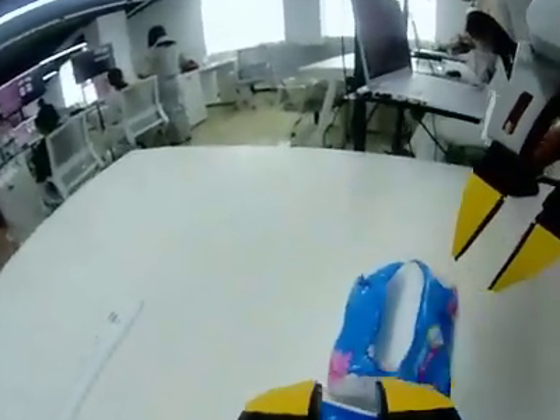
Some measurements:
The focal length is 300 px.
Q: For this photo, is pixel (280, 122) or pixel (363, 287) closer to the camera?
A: Pixel (363, 287).
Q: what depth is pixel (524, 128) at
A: 11 centimeters.
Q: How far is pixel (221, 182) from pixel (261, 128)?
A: 288 centimeters.
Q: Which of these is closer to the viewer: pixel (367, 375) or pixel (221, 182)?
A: Pixel (367, 375).
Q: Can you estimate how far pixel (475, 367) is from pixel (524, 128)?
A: 21 centimeters.
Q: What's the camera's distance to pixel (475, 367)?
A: 19 centimeters.
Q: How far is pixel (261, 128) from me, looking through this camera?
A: 330 centimeters.
